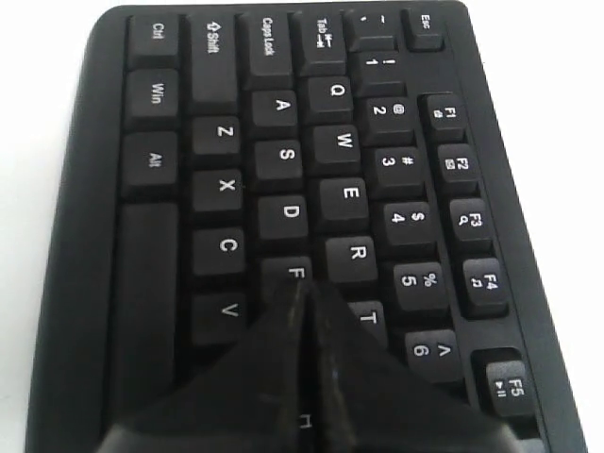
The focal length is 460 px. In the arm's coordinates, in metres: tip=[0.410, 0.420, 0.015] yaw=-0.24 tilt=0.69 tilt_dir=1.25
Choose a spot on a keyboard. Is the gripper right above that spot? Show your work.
Keyboard: at (226, 142)
Going straight down, the gripper lands at: (303, 340)
Gap right in the image ≈ -0.025 m
Gap up in the image ≈ 0.059 m
Image right, in the arm's axes = (cos(yaw), sin(yaw)) = (cos(-0.24), sin(-0.24)) = (0.971, -0.238)
Image up, in the arm's axes = (-sin(yaw), cos(yaw)) = (0.238, 0.971)
Move = gap right × image right + gap up × image up = -0.025 × (0.971, -0.238) + 0.059 × (0.238, 0.971) = (-0.010, 0.063) m
New position = tip + move = (0.410, 0.420) + (-0.010, 0.063) = (0.400, 0.483) m
Distance to move = √((-0.010)² + 0.063²) = 0.064 m
Lined up (within 0.02 m)? 0.064 ≥ 0.02, so no
